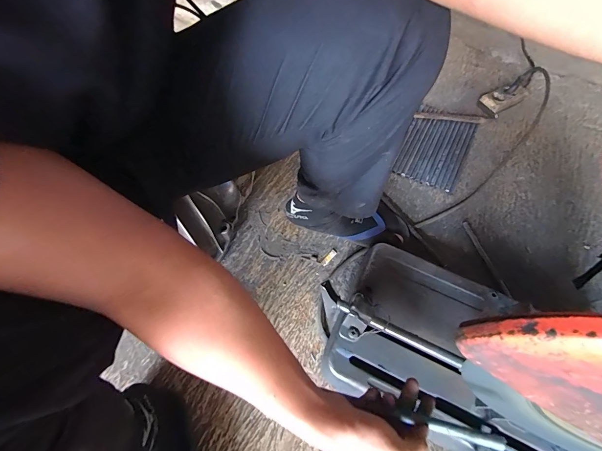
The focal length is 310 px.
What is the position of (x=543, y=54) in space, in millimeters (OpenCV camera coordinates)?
(829, -586, 1034)

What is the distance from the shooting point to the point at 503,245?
26.50 inches

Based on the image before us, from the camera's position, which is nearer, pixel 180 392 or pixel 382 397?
pixel 382 397

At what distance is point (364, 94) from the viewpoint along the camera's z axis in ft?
0.94

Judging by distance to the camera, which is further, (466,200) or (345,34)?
(466,200)

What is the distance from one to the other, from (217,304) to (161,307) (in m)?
0.04

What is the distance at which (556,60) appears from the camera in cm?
100.1

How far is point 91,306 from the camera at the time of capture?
0.21 m

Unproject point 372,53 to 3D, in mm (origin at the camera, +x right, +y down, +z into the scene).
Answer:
(62, -150, 265)

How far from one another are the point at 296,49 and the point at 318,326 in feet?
1.50

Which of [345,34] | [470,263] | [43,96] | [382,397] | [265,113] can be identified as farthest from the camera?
[470,263]

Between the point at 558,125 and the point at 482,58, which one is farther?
the point at 482,58

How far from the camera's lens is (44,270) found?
172 millimetres

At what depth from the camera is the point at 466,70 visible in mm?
987

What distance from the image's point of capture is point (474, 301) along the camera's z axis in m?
0.55

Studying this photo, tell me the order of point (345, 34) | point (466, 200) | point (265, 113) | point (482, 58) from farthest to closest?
point (482, 58) > point (466, 200) > point (265, 113) > point (345, 34)

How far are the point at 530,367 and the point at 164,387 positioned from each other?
500 millimetres

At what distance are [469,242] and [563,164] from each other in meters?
0.41

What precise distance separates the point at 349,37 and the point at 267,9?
8.1 centimetres

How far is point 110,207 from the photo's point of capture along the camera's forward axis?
0.22 m

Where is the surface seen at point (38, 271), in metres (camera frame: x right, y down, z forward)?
(-0.141, 0.024, 0.171)

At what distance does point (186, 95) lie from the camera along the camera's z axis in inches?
12.78

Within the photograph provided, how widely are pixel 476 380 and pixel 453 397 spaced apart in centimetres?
16.7
